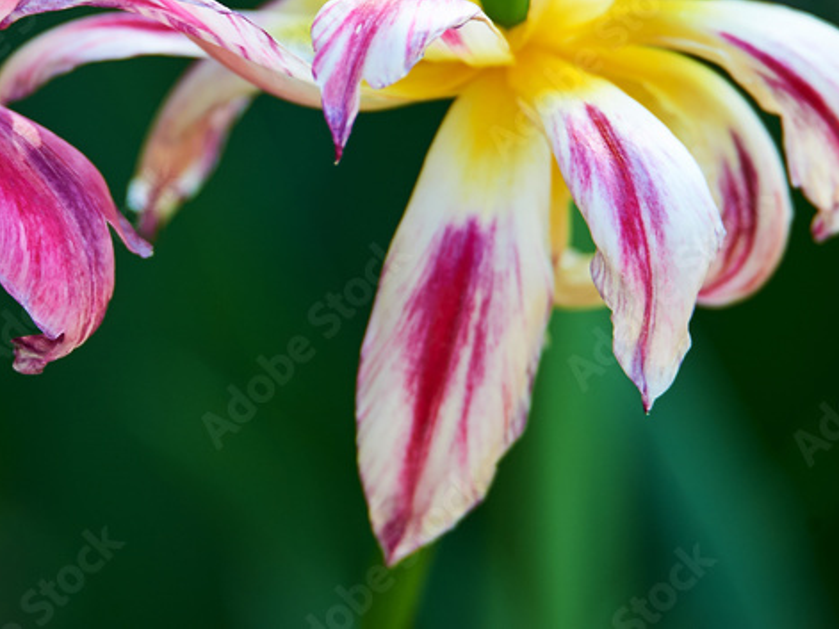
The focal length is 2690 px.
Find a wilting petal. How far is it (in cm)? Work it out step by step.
Position in the image: (455, 323)
Edge pixels: (398, 562), (501, 88)
Span in the image = sqrt((501 - 398)**2 + (562 - 88)**2) = 485 px
Physical span ~ 5.2 cm
Distance from the camera = focal length * physical span / span in the image = 2690 * 5.2 / 485 = 28.8 cm
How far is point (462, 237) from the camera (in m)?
0.292
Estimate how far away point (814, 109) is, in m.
0.302
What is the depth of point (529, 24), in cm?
31.2
